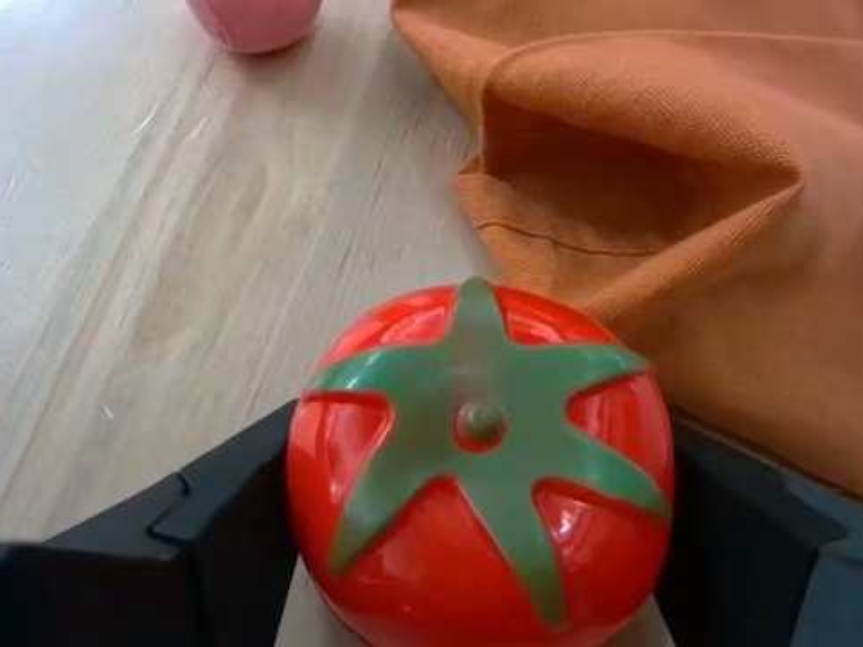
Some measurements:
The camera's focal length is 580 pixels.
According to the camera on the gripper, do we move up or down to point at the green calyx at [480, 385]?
Up

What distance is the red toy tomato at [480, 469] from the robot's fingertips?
1.5 inches

